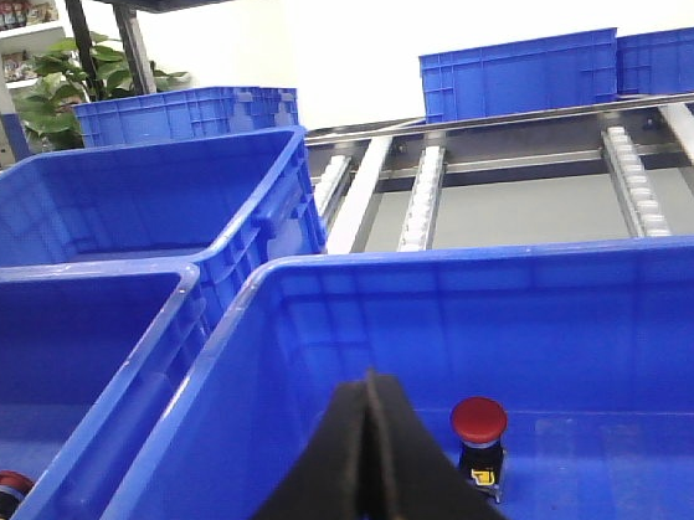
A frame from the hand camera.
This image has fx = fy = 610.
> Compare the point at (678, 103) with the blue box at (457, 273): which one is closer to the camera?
The blue box at (457, 273) is nearer.
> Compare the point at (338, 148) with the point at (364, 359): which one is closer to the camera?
The point at (364, 359) is nearer.
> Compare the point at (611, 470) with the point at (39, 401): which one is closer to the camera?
The point at (611, 470) is nearer.
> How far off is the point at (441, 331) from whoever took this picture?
I'd estimate 48.7 centimeters.
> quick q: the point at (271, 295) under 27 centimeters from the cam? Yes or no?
No
